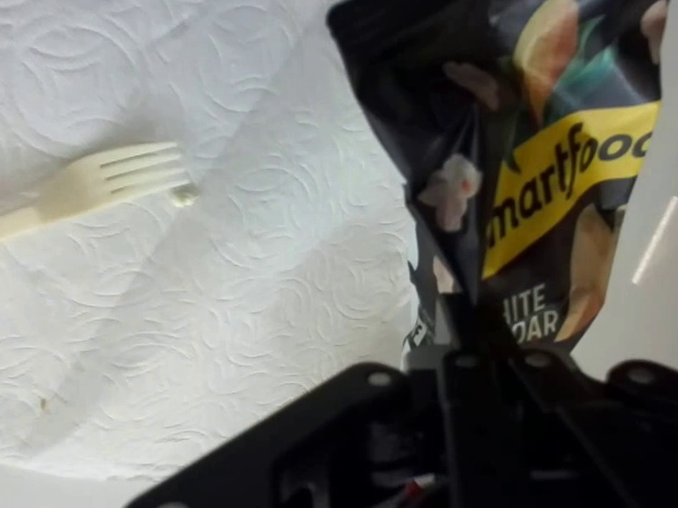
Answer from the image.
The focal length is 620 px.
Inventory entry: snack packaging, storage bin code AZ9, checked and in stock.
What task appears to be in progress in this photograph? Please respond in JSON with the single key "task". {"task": "handling a snack bag with a gripper"}
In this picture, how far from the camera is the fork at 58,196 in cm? 26.8 cm
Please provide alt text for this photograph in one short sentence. A robotic gripper is positioned beside a dark snack bag and a pale fork on an embossed white surface.
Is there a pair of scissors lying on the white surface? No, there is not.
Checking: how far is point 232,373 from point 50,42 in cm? 19.6 cm
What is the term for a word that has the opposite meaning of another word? Such a word is called an antonym.
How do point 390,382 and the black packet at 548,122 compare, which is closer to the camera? point 390,382
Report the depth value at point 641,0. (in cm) 14.4 cm
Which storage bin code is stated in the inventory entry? The stated storage bin code is AZ9.
